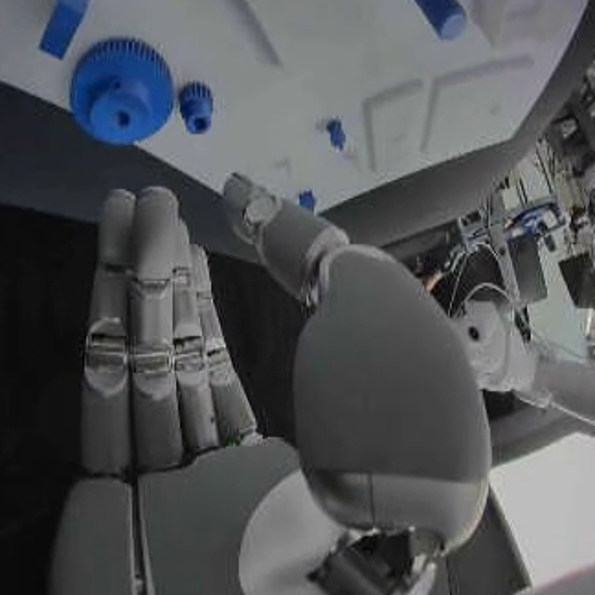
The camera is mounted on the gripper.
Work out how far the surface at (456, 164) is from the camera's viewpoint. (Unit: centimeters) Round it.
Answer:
About 32 cm from the camera.
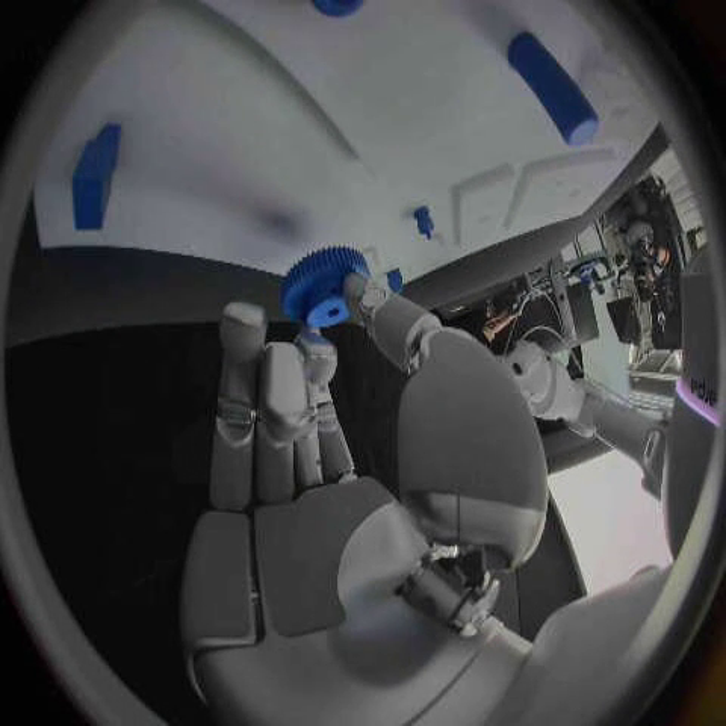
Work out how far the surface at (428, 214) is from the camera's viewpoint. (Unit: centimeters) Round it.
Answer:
About 15 cm from the camera.
